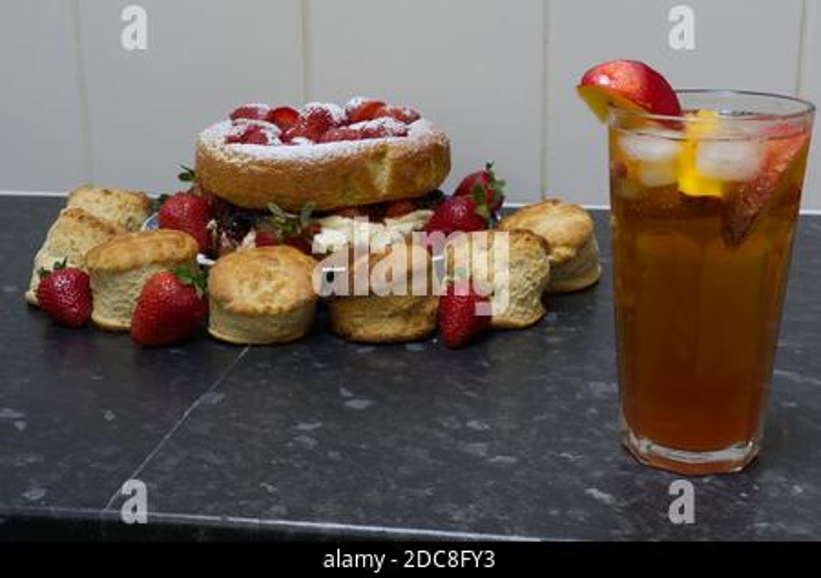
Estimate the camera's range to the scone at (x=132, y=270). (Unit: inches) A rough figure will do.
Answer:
~35 inches
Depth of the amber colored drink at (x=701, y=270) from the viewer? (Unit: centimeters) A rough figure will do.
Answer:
~71 centimeters
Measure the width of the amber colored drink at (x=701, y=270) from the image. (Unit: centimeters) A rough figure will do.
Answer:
~7 centimeters
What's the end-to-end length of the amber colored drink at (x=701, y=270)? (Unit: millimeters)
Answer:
~161 millimeters
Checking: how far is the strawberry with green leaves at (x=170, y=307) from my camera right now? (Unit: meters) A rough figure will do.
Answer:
~0.88 meters
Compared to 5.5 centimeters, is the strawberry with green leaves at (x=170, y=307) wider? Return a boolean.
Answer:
False
